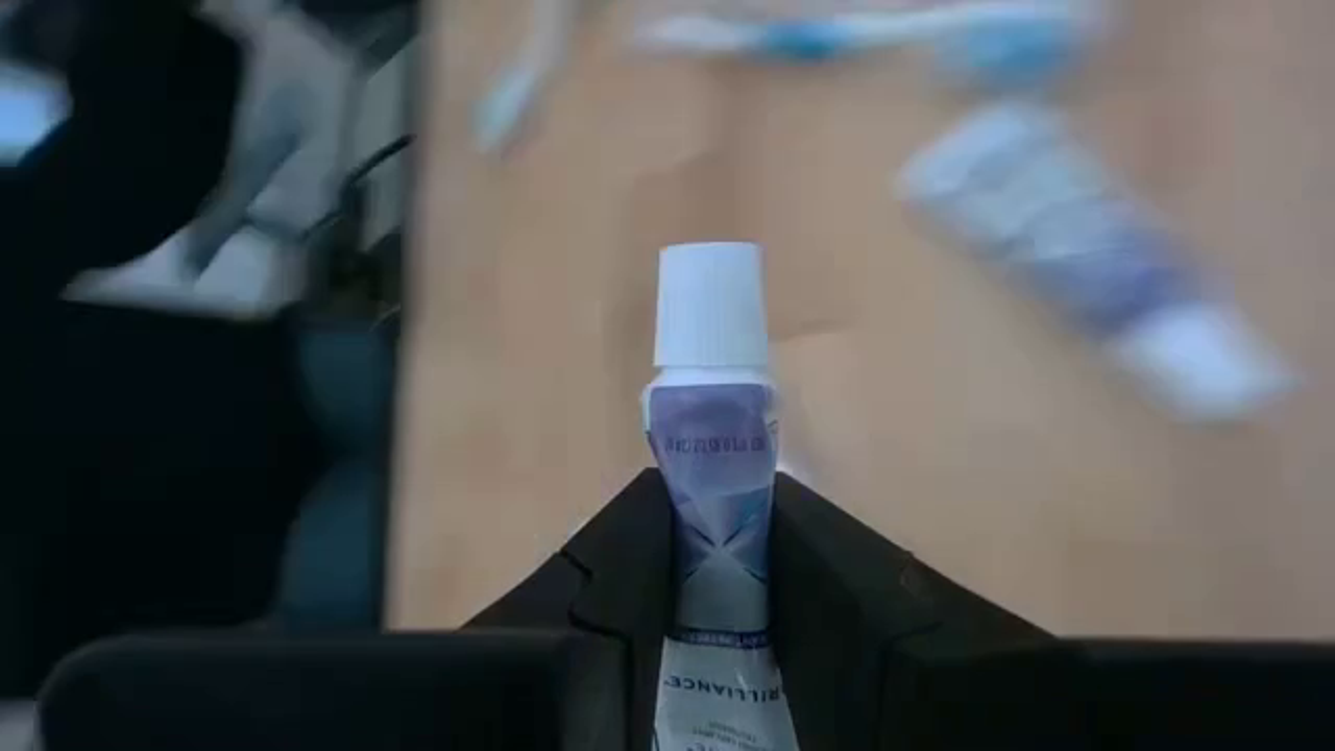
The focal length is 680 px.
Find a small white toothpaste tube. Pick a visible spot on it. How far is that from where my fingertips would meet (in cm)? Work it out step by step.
Where the fingertips would meet: at (727, 495), depth ≈ 10.9 cm
Small white toothpaste tube: at (1008, 184), depth ≈ 17.6 cm
Forward = object depth - fingertip depth = 17.6 - 10.9 = 6.7 cm
Right of the fingertips ≈ 8.0 cm
Down from the fingertips ≈ -6.9 cm
Distance = √(forward² + right² + down²) = √(6.7² + 8.0² + (-6.9)²) = 12.5 cm
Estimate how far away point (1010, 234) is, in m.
0.177
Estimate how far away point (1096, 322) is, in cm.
16.3
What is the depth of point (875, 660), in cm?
6.2
